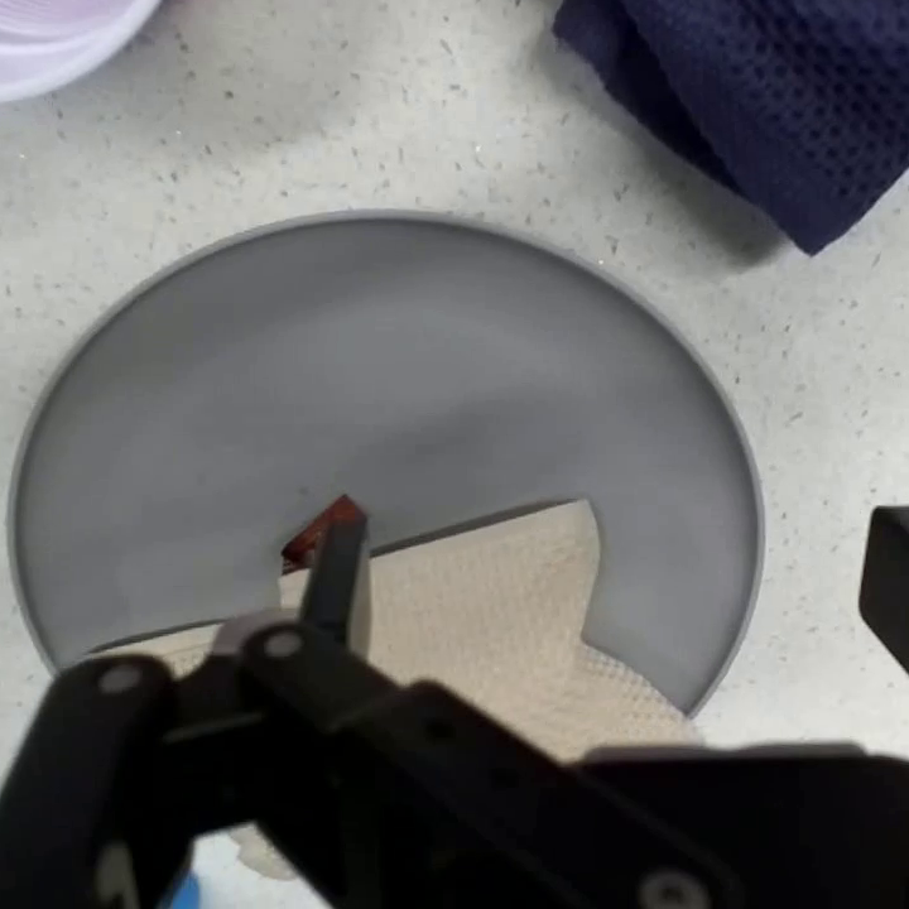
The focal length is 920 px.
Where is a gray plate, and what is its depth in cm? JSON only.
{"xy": [386, 352], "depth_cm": 30.4}
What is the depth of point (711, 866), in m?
0.071
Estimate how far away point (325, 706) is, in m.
0.098
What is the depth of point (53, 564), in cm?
33.0
